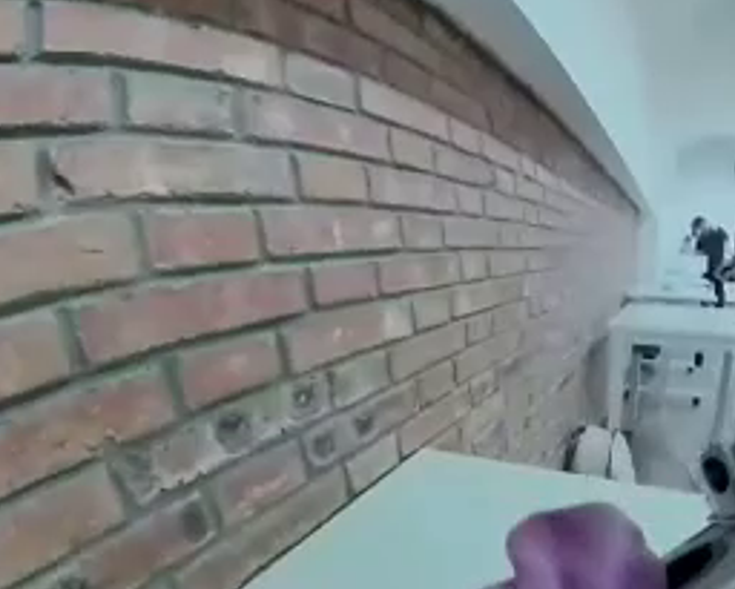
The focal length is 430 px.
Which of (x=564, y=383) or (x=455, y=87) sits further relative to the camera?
(x=564, y=383)

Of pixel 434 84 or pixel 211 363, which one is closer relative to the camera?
pixel 211 363

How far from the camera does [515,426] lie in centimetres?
99.2

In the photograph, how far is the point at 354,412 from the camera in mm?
524

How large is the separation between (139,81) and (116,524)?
35.2 cm

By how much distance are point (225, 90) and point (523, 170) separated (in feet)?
2.755

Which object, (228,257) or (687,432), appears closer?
(228,257)

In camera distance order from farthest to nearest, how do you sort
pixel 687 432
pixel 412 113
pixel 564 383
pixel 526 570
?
pixel 687 432, pixel 564 383, pixel 412 113, pixel 526 570

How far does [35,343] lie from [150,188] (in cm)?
14.9

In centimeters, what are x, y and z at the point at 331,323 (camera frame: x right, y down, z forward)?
(-4.1, 3.2, 50.7)

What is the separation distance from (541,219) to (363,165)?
77.2cm

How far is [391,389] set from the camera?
1.932 ft

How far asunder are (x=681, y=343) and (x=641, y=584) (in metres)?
1.873

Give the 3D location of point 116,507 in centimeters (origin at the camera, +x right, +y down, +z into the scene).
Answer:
(-20.0, 14.9, 28.8)

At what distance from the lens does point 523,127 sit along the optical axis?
1082mm

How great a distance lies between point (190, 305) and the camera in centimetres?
37.2

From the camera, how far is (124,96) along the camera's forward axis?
34.1 centimetres

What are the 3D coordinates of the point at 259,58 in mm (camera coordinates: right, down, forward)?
(-110, -244, 453)

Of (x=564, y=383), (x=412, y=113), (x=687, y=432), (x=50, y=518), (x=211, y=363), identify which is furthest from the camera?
(x=687, y=432)

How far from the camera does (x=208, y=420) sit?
0.368m

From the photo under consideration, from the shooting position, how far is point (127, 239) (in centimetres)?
33.5

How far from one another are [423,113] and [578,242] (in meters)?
1.108

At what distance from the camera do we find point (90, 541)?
26.6 centimetres
